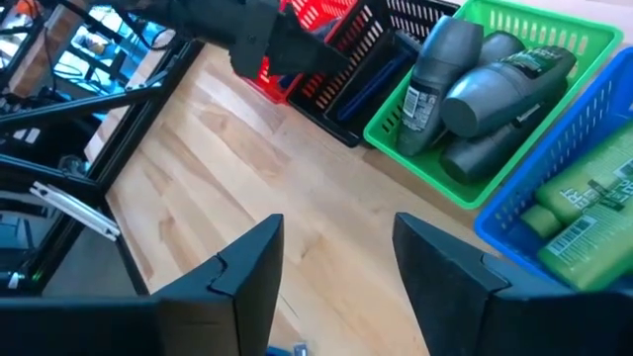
(1) Does the camera see the surface at 125,51 at a greater distance than the surface at 577,262? Answer in JSON.
Solution: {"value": true}
(2) Is it the surface at 318,79 or the surface at 614,155 that's closer to the camera? Answer in JSON.
Solution: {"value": "surface at 614,155"}
(3) What depth would a depth sensor at the camera report for the surface at 439,266? (in cm) Answer in JSON.
Solution: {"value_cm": 7.5}
(4) Need depth of the surface at 339,37 from the camera. (in cm) Answer in JSON.
Solution: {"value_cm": 34.4}
(5) Distance of the surface at 599,83 from the lens? (in cm) Answer in JSON.
Solution: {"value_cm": 19.8}
